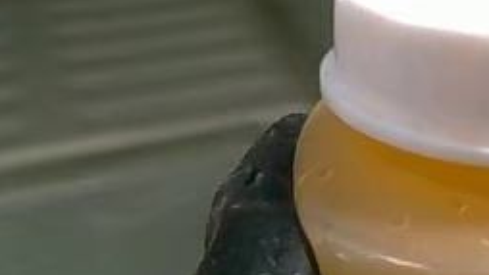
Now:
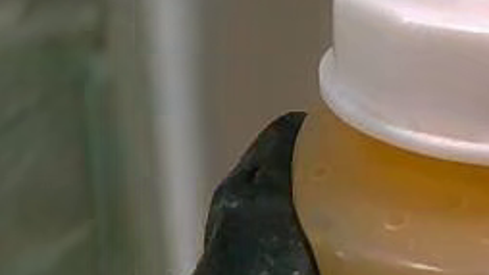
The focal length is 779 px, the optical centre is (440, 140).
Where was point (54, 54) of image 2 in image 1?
hidden
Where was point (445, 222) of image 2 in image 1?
moved
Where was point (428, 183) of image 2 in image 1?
moved
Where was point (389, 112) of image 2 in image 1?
moved
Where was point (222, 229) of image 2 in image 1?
on the gripper
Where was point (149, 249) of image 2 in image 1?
out of view
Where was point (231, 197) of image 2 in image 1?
on the gripper
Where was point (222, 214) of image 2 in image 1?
on the gripper
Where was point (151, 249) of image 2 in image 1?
out of view
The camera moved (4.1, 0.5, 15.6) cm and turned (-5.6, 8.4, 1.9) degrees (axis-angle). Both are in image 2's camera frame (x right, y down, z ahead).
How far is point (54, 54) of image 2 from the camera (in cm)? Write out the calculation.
Match in image 1: hidden, so can't triangulate
Estimated depth ≈ 34.2 cm
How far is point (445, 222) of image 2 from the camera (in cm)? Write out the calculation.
Match in image 1: it moved, so can't triangulate
Estimated depth ≈ 6.1 cm
